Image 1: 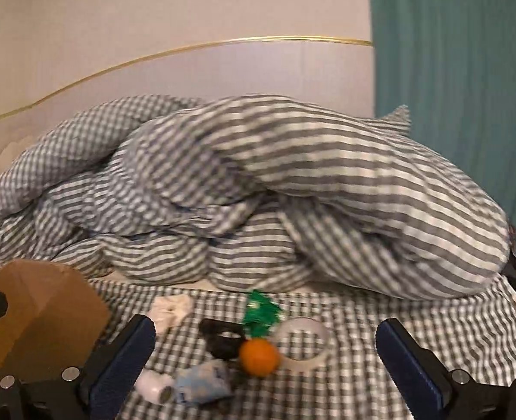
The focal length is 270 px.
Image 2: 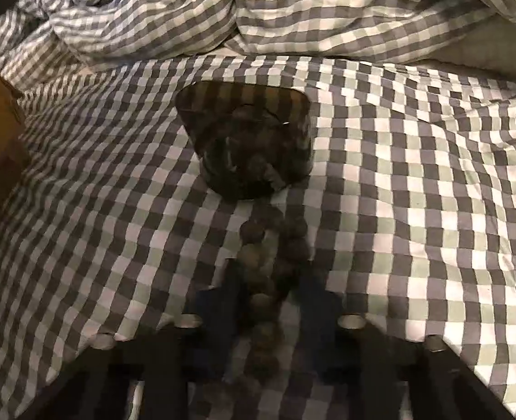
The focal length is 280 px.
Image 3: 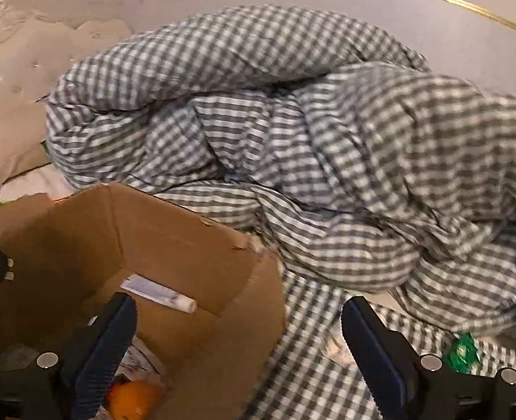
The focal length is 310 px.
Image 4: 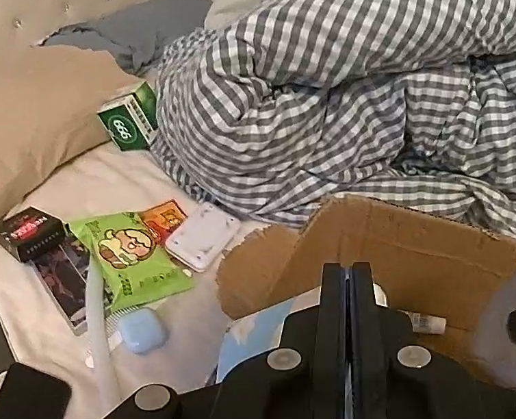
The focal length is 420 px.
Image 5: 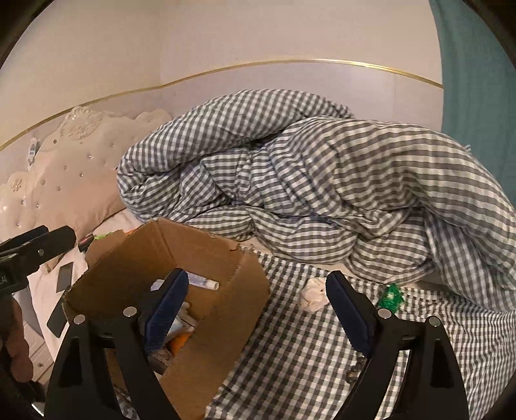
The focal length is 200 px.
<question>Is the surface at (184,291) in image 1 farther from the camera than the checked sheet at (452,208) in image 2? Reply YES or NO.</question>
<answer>YES.</answer>
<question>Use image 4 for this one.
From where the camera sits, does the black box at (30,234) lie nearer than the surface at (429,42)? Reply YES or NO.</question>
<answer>NO.</answer>
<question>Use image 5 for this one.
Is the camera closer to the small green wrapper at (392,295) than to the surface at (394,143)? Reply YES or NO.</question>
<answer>NO.</answer>
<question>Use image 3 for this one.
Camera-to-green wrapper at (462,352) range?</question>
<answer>30.8 centimetres.</answer>
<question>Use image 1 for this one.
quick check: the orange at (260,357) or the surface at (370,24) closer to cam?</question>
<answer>The orange at (260,357).</answer>
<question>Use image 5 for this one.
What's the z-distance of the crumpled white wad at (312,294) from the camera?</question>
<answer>34.6 centimetres.</answer>
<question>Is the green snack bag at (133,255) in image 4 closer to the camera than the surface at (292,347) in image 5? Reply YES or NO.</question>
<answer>NO.</answer>
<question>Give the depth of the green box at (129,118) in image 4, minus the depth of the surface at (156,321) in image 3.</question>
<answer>33.5 centimetres.</answer>
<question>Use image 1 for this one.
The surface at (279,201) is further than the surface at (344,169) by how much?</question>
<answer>14.2 centimetres.</answer>
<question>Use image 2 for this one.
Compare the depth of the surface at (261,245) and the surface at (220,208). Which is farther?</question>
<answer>The surface at (220,208).</answer>
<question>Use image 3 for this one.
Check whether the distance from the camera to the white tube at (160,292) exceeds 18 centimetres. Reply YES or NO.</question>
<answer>YES.</answer>
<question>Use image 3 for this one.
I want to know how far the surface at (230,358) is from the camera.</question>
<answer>22.3 centimetres.</answer>
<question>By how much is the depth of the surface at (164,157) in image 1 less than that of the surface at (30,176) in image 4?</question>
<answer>20.4 centimetres.</answer>
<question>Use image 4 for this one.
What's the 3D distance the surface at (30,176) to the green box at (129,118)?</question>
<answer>19.9 centimetres.</answer>
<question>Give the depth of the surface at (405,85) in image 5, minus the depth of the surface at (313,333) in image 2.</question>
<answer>62.0 centimetres.</answer>
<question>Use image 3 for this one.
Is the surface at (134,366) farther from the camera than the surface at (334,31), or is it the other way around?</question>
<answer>The surface at (334,31).</answer>
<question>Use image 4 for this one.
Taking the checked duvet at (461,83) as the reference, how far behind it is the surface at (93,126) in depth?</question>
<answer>22.2 centimetres.</answer>
